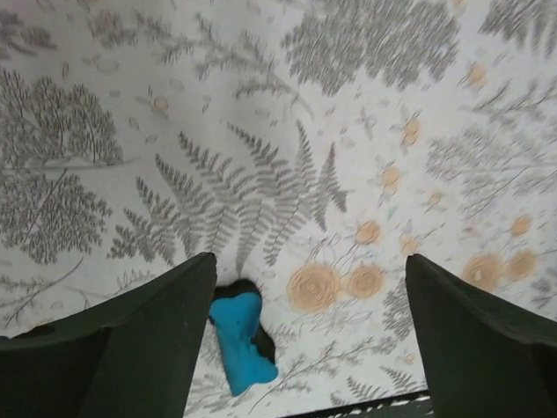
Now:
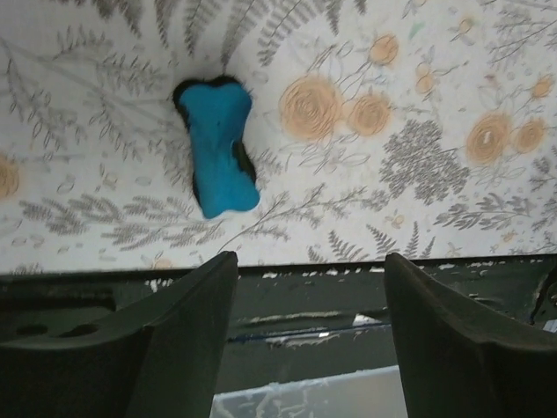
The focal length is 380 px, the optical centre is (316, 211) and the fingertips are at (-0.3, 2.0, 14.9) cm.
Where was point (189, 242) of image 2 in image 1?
[225, 406]
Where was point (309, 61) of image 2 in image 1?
[306, 254]
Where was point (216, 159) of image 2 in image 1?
[239, 349]
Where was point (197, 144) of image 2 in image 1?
[223, 340]
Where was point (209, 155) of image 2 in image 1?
[233, 347]
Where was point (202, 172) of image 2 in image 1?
[229, 360]
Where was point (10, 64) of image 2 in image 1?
[85, 304]
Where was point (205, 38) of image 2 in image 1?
[222, 257]
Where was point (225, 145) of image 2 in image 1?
[245, 337]
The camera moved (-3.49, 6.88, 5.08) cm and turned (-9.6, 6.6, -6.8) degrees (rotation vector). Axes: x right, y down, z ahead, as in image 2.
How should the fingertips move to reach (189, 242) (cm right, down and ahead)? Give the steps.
Same point in image 1: (225, 406)
Lens distortion: small
Without the rotation = (225, 406) rotated by (9.6, -6.6, 6.8) degrees = (167, 323)
Disparity in y = 323 - 242 = 81 px
Pixels from centre = 323 - 211 = 112 px
Depth = (focal length * move down - pixels from centre * move ahead) / disparity = (380 * 6.88 - 112 * 5.08) / 81 = (2614.4 - 568.96) / 81 = 2045.44 / 81 = 25.3 cm
Right of the camera = (x - centre x) * depth / focal length = (189 - 316) * 25.3 / 380 = -8.5 cm
Down from the camera = (y - centre y) * depth / focal length = (242 - 211) * 25.3 / 380 = 2.1 cm
From the fingertips = (right, down, depth) - fingertips = (-8.5, 2.1, 25.3) - (-0.3, 2.0, 14.9) = (-8.2, 0.1, 10.4) cm
Would the fingertips close on that exact spot? no
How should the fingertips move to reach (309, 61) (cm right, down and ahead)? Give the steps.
Same point in image 1: (306, 254)
Lens distortion: small
Without the rotation = (306, 254) rotated by (9.6, -6.6, 6.8) degrees = (261, 186)
Disparity in y = 186 - 61 = 125 px
Pixels from centre = 186 - 211 = -25 px
Depth = (focal length * move down - pixels from centre * move ahead) / disparity = (380 * 6.88 - (-25) * 5.08) / 125 = (2614.4 - (-127)) / 125 = 2741.4 / 125 = 21.9 cm
Right of the camera = (x - centre x) * depth / focal length = (309 - 316) * 21.9 / 380 = -0.4 cm
Down from the camera = (y - centre y) * depth / focal length = (61 - 211) * 21.9 / 380 = -8.6 cm
From the fingertips = (right, down, depth) - fingertips = (-0.4, -8.6, 21.9) - (-0.3, 2.0, 14.9) = (-0.1, -10.6, 7.0) cm
Would the fingertips close on that exact spot? no
